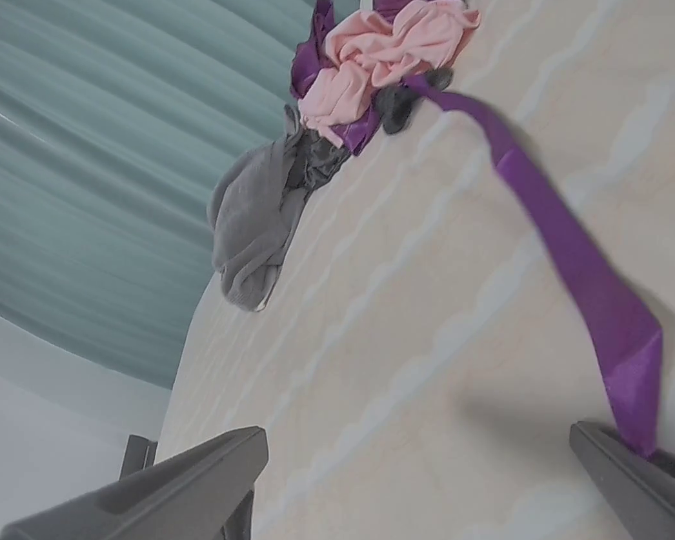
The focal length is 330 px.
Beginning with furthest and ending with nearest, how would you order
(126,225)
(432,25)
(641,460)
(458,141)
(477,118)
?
(126,225) → (432,25) → (458,141) → (477,118) → (641,460)

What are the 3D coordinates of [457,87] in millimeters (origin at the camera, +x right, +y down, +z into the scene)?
(87, -141, 224)

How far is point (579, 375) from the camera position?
0.263ft

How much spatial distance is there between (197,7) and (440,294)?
165.1 cm

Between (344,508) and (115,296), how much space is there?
2.45 m

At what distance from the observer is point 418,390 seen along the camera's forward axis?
0.460 ft

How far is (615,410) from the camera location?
0.205 ft

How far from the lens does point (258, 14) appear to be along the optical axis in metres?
1.22

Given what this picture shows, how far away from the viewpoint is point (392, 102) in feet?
0.94

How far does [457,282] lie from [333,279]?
14.1cm

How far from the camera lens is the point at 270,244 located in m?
0.46

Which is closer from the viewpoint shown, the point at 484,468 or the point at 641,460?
the point at 641,460

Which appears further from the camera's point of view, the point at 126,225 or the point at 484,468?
the point at 126,225

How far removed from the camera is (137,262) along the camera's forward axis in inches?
76.82

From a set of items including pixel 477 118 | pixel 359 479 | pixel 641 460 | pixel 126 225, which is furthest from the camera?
pixel 126 225

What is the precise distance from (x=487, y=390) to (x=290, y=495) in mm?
164

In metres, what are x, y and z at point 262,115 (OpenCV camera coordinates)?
(-0.371, -0.715, 1.498)

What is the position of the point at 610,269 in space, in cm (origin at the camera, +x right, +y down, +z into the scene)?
(8.3, 0.0, 8.1)

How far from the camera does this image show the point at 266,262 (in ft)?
1.49

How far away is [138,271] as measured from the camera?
1.99 meters

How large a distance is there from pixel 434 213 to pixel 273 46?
1510 mm

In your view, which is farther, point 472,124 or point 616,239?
point 472,124

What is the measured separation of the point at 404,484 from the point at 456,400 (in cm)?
4.4
